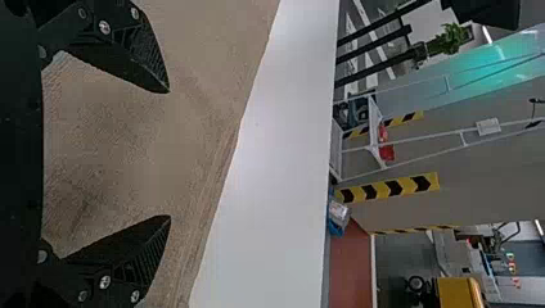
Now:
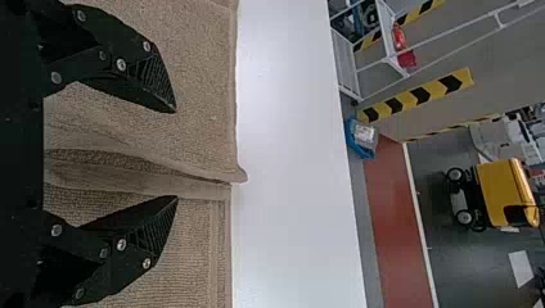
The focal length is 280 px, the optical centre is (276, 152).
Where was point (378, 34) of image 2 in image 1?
[366, 129]
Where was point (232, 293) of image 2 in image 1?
[229, 176]
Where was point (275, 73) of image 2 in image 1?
[290, 74]
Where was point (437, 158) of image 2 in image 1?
[401, 262]
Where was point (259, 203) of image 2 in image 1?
[260, 139]
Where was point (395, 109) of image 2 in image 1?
[369, 196]
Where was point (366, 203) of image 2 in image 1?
[326, 281]
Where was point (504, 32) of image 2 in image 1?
[467, 150]
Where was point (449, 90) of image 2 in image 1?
[418, 189]
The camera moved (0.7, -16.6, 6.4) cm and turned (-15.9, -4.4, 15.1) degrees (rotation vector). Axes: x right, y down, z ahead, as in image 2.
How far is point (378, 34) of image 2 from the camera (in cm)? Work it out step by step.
Same point in image 1: (366, 129)
Lens distortion: small
With the camera's turn undone = (366, 129) rotated by (15.9, 4.4, -15.1) degrees = (377, 17)
Disparity in y = 17 - 34 = -17 px
Pixels from centre = 17 - 152 = -135 px
Depth = (focal length · move down - pixels from centre · move ahead) / disparity = (280 · (-16.6) - (-135) · 6.4) / (-17) = (-4648 - (-864)) / (-17) = -3784 / (-17) = 222.6 cm
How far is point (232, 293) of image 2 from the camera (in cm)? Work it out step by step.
Same point in image 1: (229, 176)
Lens distortion: small
With the camera's turn undone = (229, 176) rotated by (15.9, 4.4, -15.1) degrees = (248, 107)
Disparity in y = 107 - 293 = -186 px
Pixels from centre = 107 - 152 = -45 px
Depth = (focal length · move down - pixels from centre · move ahead) / disparity = (280 · (-16.6) - (-45) · 6.4) / (-186) = (-4648 - (-288)) / (-186) = -4360 / (-186) = 23.4 cm
